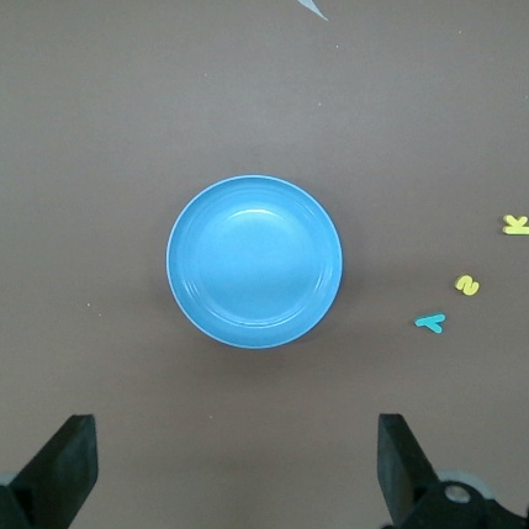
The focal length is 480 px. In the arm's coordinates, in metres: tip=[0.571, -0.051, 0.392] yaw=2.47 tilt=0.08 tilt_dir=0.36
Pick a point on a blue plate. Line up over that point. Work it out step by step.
Blue plate: pixel (253, 250)
Where the gripper would land: (273, 246)
Offset right in the picture ≈ -0.024 m
Offset up in the picture ≈ -0.005 m
Picture right, in the arm's axes = (cos(yaw), sin(yaw)) = (cos(2.47), sin(2.47)) = (-0.783, 0.622)
Picture up, in the arm's axes = (-sin(yaw), cos(yaw)) = (-0.622, -0.783)
Move = offset right * picture right + offset up * picture up = -0.024 * (-0.783, 0.622) + (-0.005) * (-0.622, -0.783) = (0.022, -0.011) m
New position = tip + move = (0.571, -0.051) + (0.022, -0.011) = (0.593, -0.062) m
Length of the move = sqrt(0.022^2 + (-0.011)^2) = 0.025 m
Lined up already (within 0.02 m)? 0.025 >= 0.02, so no
